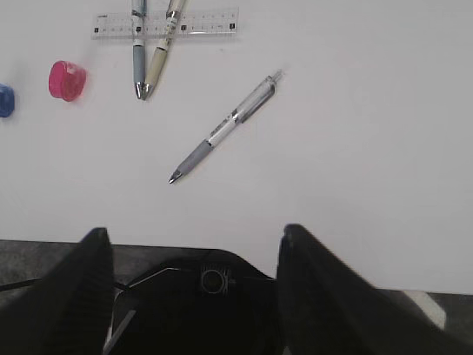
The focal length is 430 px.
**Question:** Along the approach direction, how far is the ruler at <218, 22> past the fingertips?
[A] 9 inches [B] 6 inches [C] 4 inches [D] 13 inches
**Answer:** D

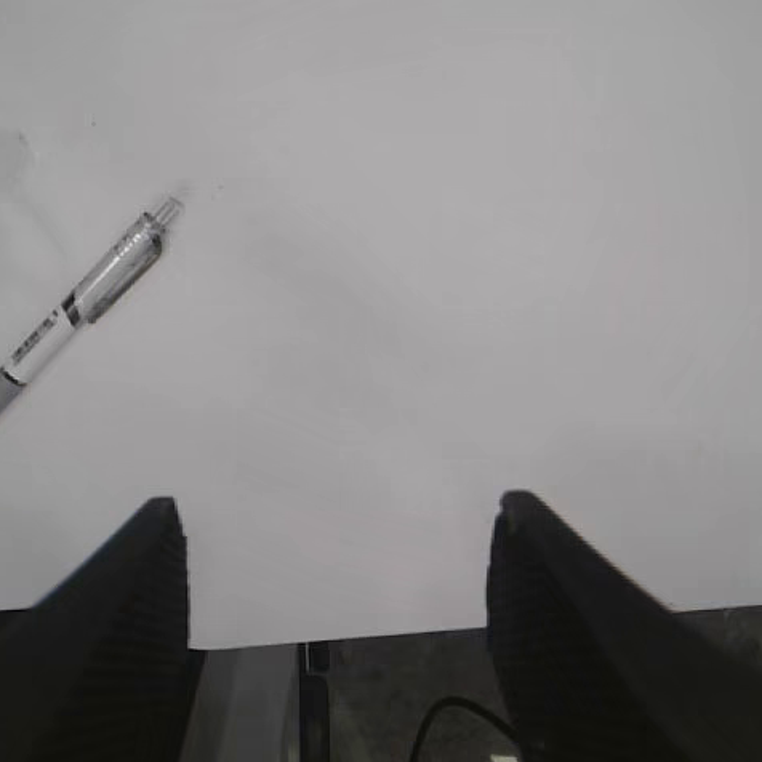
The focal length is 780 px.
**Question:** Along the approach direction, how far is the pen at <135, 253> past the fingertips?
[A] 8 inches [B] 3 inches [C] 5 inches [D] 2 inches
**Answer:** A

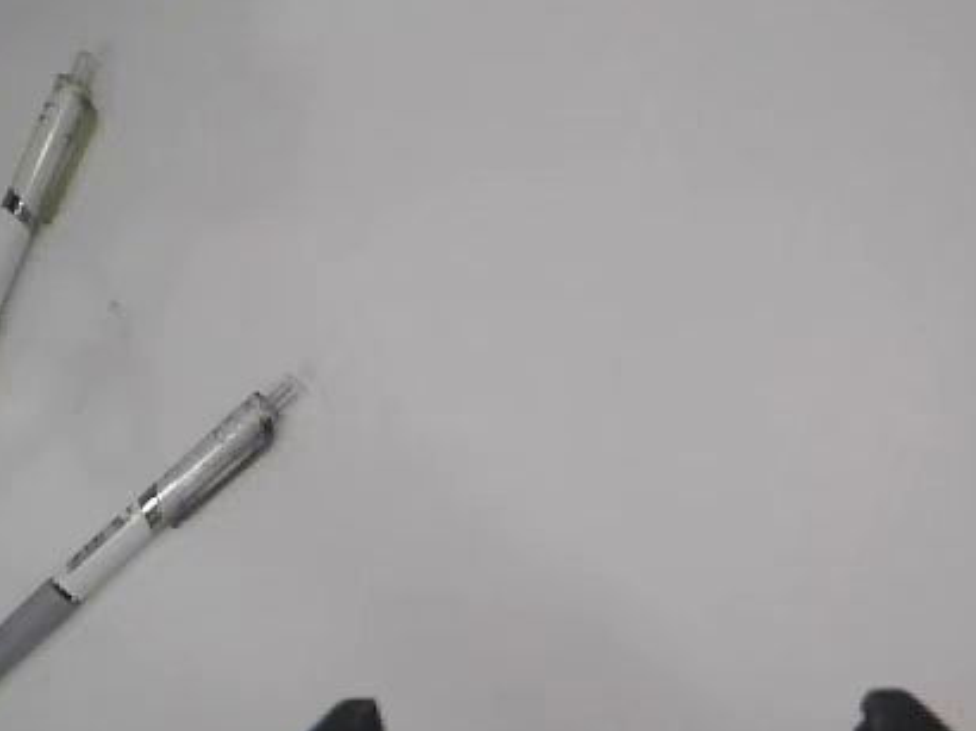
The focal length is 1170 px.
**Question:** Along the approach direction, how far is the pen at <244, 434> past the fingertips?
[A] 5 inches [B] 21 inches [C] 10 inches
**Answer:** C

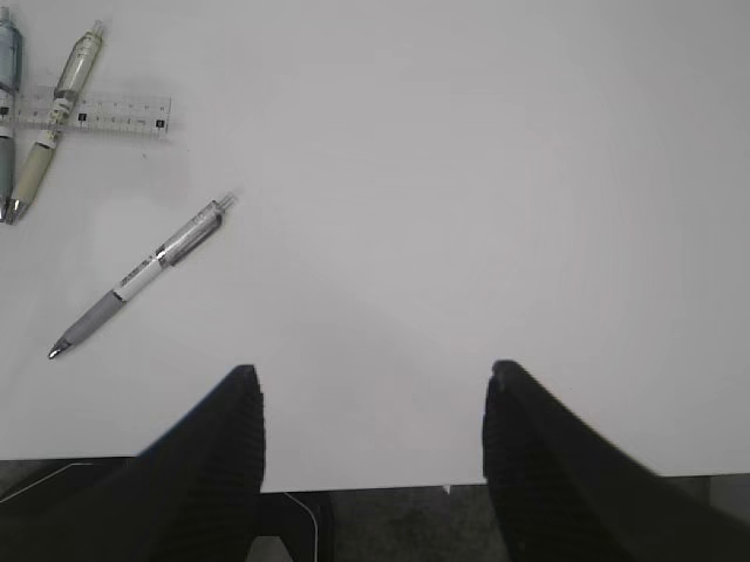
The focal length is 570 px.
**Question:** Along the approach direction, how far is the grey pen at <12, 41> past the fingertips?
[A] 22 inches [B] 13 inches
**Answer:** B

